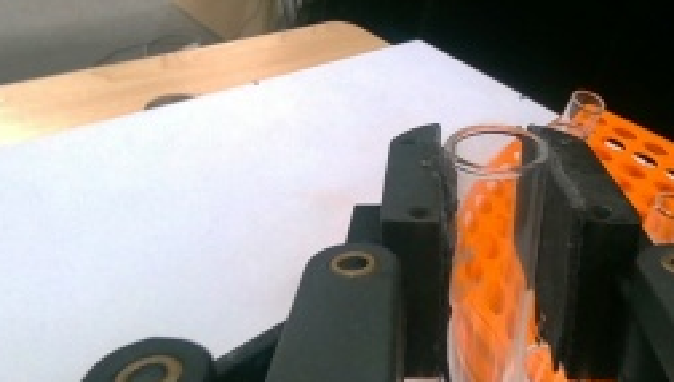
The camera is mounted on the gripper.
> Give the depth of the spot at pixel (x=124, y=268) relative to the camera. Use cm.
28.8 cm
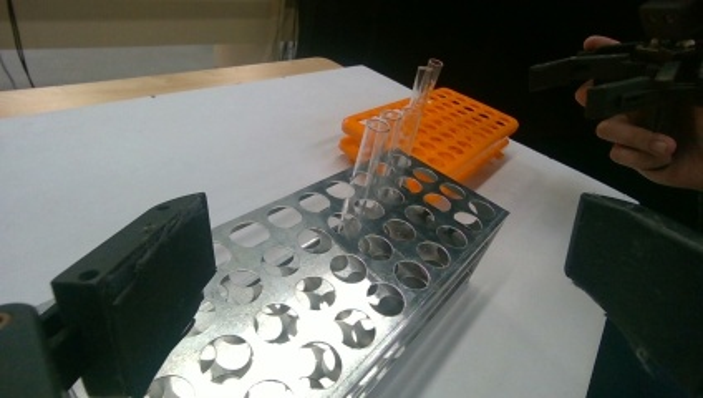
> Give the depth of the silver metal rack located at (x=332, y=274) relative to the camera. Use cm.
17.5 cm
